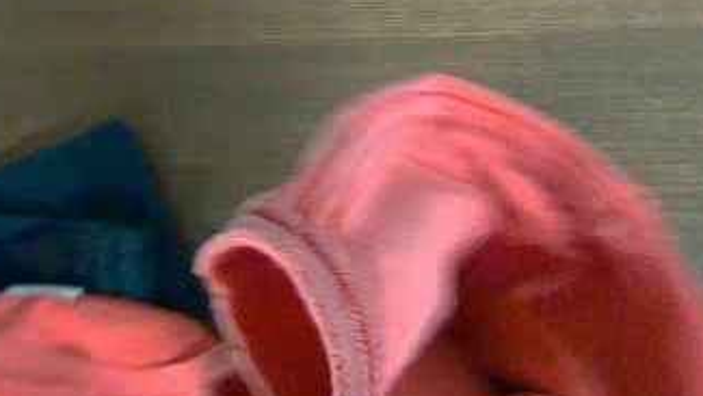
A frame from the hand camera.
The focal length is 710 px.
- Looking at this photo, what's the depth of the point at 693,219, in cm? Answer in JSON.
- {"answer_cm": 35.5}
- depth from camera for the point at 269,96
I need it in cm. Answer in JSON.
- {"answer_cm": 39.8}
- how much further back is the point at 375,76 compared to the point at 52,373
I need it in cm. Answer in JSON.
- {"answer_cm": 7.8}
- How far away from the viewer does the point at 582,102 sit, in cm? Answer in JSON.
- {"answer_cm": 37.2}
